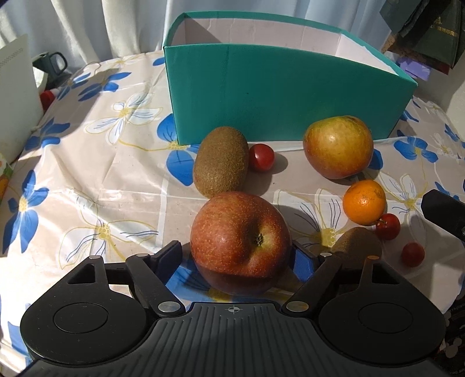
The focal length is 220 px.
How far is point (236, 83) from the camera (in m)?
0.168
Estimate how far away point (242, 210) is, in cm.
11.6
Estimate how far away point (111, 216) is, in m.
0.172
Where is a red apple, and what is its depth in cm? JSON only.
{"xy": [239, 242], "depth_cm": 10.8}
